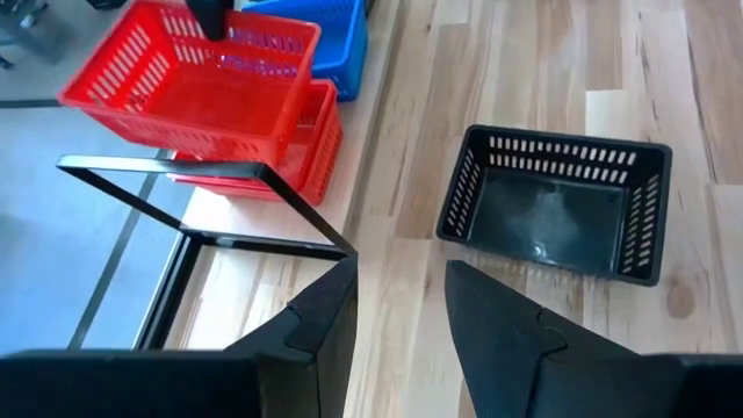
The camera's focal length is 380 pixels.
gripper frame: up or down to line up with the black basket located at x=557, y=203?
Down
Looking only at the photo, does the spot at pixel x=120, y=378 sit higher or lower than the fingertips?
Lower
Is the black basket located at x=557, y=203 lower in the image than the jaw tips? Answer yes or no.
No
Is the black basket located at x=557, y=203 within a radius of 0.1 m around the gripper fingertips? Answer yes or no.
No
